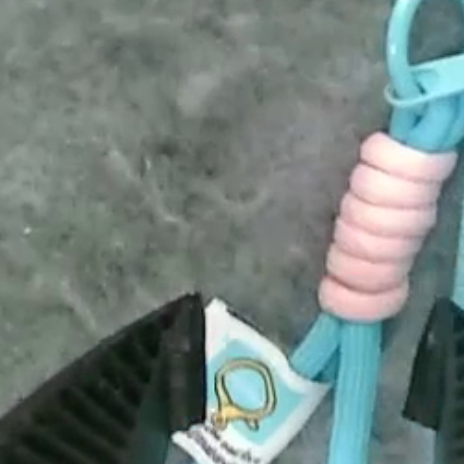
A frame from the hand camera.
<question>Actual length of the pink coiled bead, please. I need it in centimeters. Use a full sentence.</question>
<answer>The longest side of the pink coiled bead is approximately 3.1 centimetres.</answer>
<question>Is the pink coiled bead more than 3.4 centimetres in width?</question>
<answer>No</answer>
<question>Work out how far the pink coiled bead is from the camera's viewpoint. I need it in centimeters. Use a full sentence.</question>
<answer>The distance from the camera to the pink coiled bead is 13.5 centimetres.</answer>
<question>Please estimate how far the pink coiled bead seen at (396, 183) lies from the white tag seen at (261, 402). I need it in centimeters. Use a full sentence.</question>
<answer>The direct distance between the pink coiled bead seen at (396, 183) and the white tag seen at (261, 402) works out to 4.9 centimetres.</answer>
